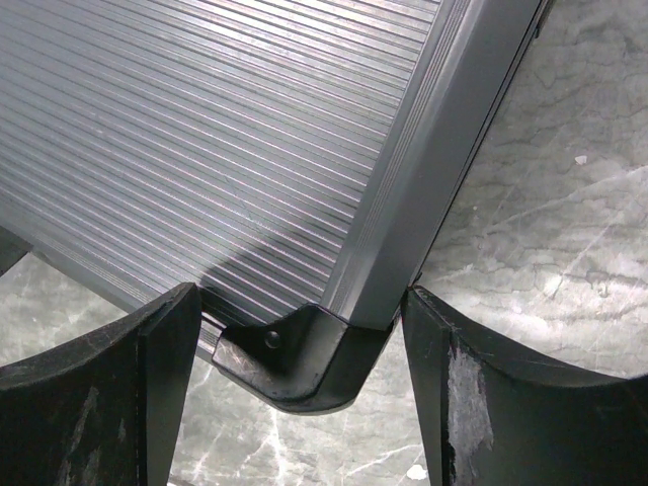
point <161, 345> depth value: 110 mm
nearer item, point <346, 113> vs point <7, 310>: point <346, 113>
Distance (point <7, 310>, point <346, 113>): 347 mm
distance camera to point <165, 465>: 114 mm
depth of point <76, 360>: 81 mm
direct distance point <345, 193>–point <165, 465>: 88 mm
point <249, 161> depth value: 137 mm
